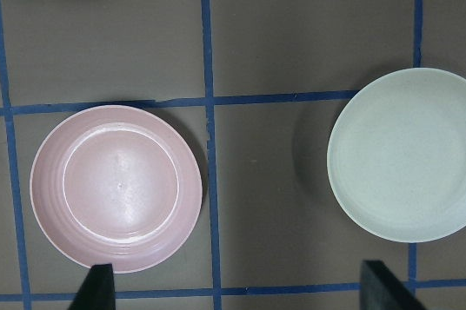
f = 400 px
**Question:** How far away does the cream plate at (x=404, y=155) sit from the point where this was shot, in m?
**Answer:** 0.48 m or so.

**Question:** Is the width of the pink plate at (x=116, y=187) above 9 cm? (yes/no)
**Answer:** yes

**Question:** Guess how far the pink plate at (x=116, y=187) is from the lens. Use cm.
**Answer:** 50 cm.

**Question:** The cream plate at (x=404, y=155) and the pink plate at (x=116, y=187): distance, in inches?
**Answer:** roughly 14 in

